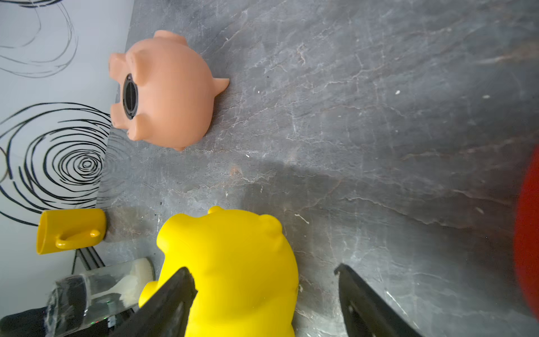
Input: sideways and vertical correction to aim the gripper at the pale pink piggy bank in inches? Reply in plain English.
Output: 3.8 inches left and 2.7 inches up to line up with the pale pink piggy bank.
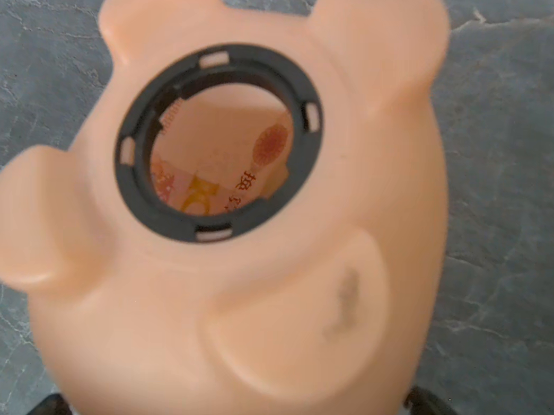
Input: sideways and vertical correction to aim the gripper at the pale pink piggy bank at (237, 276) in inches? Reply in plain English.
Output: 0.0 inches left and 2.0 inches up to line up with the pale pink piggy bank.
